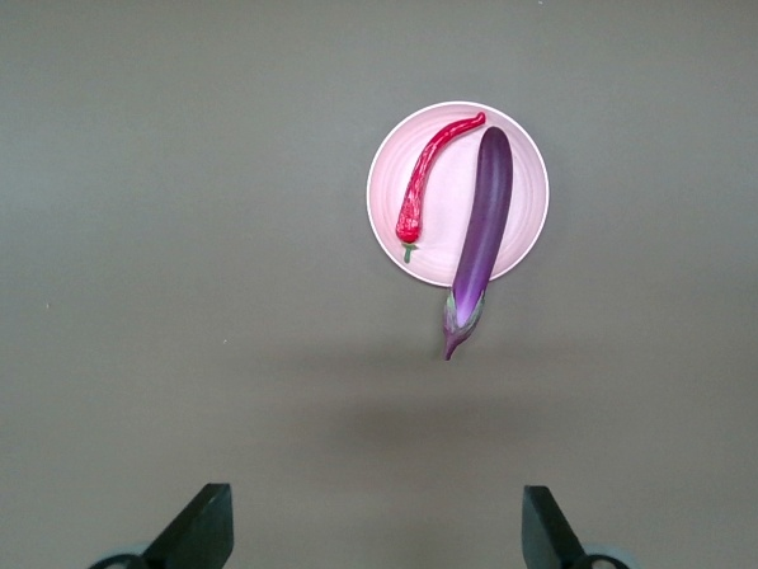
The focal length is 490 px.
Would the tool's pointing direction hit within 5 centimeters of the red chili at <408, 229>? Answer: No
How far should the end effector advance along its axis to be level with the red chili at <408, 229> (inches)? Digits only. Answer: 15.2
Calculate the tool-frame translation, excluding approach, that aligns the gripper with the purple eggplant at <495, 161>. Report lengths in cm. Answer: 9.6 to the right / 18.2 up
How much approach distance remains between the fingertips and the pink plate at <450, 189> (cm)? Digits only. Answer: 39.9
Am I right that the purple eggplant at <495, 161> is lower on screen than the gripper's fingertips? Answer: No
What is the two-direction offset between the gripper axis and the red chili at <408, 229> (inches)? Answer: 0.3 to the right / 4.6 up
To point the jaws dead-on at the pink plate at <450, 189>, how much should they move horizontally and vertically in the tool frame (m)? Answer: 0.054 to the right / 0.162 up
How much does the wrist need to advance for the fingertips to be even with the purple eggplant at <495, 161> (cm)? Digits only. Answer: 35.1
